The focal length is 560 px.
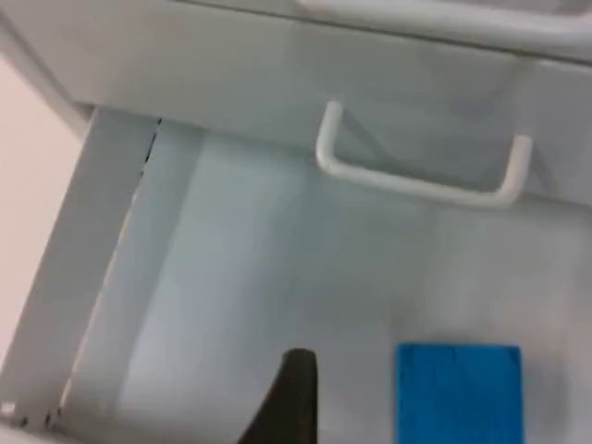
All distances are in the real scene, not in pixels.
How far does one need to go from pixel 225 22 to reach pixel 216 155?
15.5 centimetres

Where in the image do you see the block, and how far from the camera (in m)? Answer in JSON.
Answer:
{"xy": [458, 389], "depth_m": 0.236}

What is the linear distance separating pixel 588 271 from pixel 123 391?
0.254 meters

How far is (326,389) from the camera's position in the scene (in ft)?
0.969

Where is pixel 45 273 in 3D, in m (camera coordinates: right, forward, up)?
(-0.118, 0.270, -0.017)

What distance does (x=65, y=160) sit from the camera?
1.203 feet

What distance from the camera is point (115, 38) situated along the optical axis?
0.197 metres

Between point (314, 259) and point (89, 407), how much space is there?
0.145 m

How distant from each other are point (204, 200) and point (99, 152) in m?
0.067

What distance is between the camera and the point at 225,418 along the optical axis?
11.62 inches

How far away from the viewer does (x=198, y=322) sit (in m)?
0.316

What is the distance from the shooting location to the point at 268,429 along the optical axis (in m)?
0.084

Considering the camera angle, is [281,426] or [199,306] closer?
[281,426]

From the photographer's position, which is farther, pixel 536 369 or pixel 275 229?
pixel 275 229

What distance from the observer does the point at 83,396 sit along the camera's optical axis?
0.307 meters

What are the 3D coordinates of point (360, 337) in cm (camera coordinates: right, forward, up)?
(3.5, 30.4, -5.3)

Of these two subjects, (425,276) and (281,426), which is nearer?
(281,426)

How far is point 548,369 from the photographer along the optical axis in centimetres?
28.8
